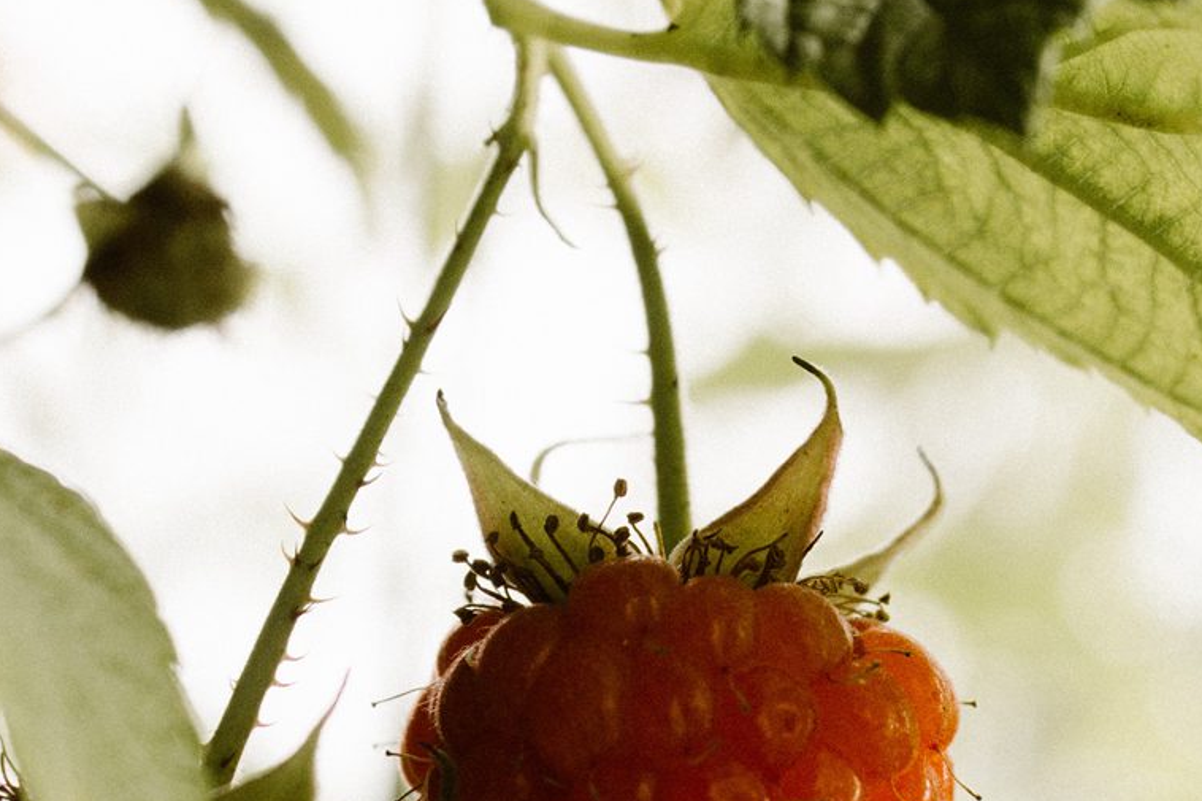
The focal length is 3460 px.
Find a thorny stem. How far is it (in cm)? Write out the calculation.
Position in the image: (363, 446)
Endpoints: (211, 776), (530, 64)
Size in pixels = sqrt((530 - 211)**2 + (776 - 64)**2) = 780 px
Physical size ~ 2.5 cm
Distance from the camera = focal length * physical size / size in pixels = 3460 * 2.5 / 780 = 11.1 cm
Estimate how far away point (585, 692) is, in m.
0.116
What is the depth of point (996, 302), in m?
0.113
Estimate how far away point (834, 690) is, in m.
0.119
